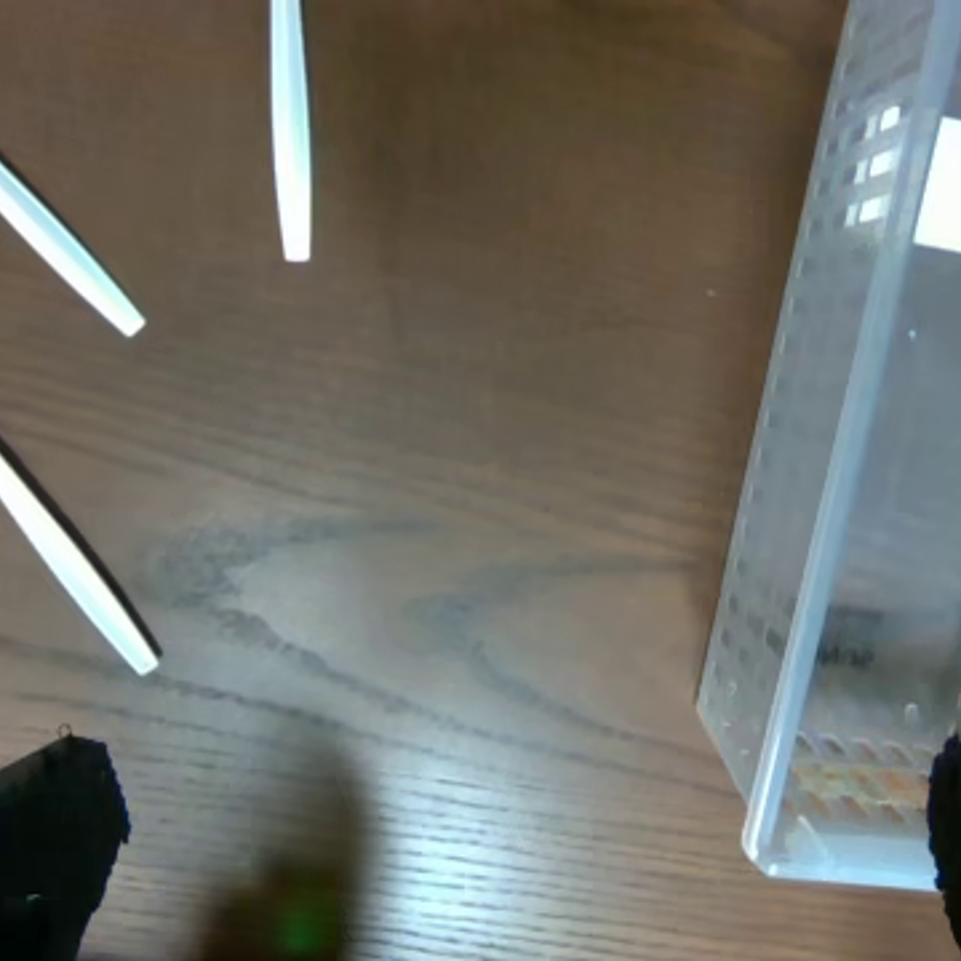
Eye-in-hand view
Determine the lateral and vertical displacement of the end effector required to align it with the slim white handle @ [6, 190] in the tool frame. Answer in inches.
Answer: left: 6.4, up: 1.4
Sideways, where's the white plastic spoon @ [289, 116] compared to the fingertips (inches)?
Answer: left: 2.9
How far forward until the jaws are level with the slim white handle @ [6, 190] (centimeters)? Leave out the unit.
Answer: 21.9
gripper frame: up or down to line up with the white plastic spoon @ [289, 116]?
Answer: up
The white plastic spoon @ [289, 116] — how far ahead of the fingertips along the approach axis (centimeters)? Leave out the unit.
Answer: 23.8
